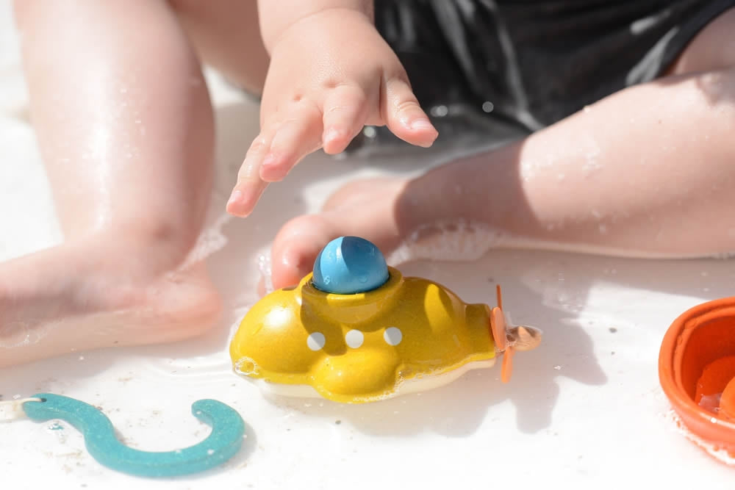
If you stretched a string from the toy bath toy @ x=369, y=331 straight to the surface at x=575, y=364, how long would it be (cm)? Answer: 12.1 centimeters
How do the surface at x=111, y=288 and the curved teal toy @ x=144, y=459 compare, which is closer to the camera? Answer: the curved teal toy @ x=144, y=459
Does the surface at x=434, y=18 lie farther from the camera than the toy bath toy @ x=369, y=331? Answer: yes
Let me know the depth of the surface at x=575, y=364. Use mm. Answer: 643 millimeters
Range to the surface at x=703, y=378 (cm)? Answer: 61.7 centimeters
